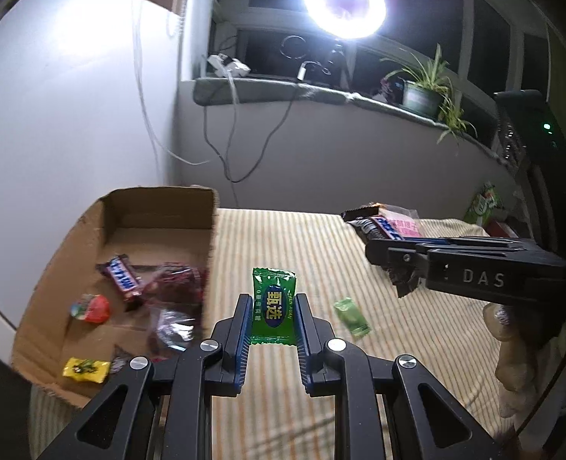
### How far away does the small green sachet seen at (351, 317) sit from the point where this was shot? (in centimetres)
22.8

### If you measured straight from the green candy seen at (272, 305) to the small green sachet seen at (351, 317) with a ruler, what would you get? (in centimetres)
14.6

### Hey, which is nearer the camera, the cardboard box seen at (155, 213) or point (383, 260)?
point (383, 260)

### What's the distance to the green candy seen at (272, 305) from the camera position? (in centimetres)
11.7

### How far away from the viewer does point (240, 124) sit? (in centimetres)
58.5

### Estimate depth: point (240, 110). (in centimetres)
56.2

### Range to point (385, 363)? (in centimetres)
6.8

### Check whether the distance from the camera to point (275, 81) is below 100 centimeters. (yes/no)
yes

